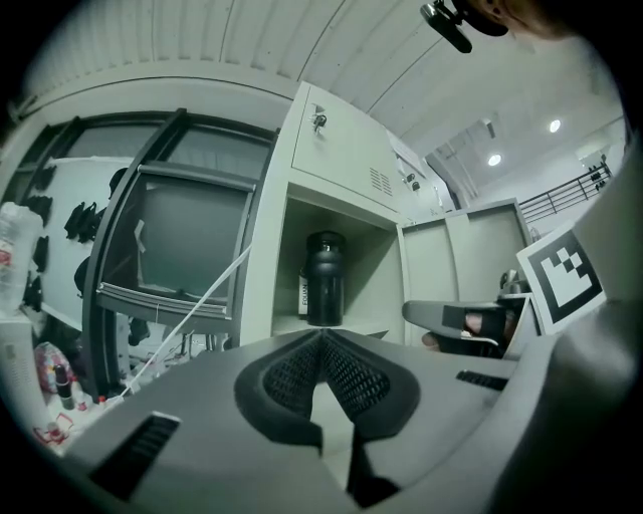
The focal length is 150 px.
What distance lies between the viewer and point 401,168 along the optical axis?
434mm

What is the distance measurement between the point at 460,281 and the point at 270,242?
0.32 m

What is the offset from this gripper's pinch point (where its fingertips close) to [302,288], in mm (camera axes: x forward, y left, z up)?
(230, 50, -22)

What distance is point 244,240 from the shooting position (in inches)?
33.23

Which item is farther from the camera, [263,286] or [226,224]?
[226,224]

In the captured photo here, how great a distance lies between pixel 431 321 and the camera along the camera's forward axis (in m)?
0.10

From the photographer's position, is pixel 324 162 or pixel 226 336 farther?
pixel 226 336

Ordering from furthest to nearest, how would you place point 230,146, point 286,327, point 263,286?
1. point 230,146
2. point 286,327
3. point 263,286

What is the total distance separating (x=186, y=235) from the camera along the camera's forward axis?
76.9 cm

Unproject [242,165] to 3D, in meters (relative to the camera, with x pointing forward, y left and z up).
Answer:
(1.092, 0.668, 0.770)

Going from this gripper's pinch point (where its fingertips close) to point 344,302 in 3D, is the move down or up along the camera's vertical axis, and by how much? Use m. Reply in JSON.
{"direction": "down", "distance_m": 0.100}

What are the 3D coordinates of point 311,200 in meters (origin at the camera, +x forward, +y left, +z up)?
(0.252, 0.016, 0.096)

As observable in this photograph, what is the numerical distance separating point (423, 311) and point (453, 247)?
0.22m

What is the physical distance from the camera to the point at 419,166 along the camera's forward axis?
0.56 meters

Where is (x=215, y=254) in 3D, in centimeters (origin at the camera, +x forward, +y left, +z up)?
(82.6, 65.3, 0.7)

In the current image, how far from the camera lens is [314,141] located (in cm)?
26.6

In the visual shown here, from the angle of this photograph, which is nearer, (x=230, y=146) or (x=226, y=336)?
(x=226, y=336)

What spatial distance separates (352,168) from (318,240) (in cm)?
17.4

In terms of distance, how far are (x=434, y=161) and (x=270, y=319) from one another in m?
6.01

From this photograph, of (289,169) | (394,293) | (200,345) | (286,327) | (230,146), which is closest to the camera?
(289,169)

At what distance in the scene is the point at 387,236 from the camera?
371 mm

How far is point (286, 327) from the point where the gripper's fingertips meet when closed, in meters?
0.18

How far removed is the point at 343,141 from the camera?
31.2cm

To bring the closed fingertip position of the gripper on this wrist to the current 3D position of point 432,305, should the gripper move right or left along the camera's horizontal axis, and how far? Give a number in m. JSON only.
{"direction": "right", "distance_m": 0.082}

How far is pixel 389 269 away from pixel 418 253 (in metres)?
0.08

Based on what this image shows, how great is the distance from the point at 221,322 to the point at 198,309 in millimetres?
151

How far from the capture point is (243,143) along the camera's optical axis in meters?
1.14
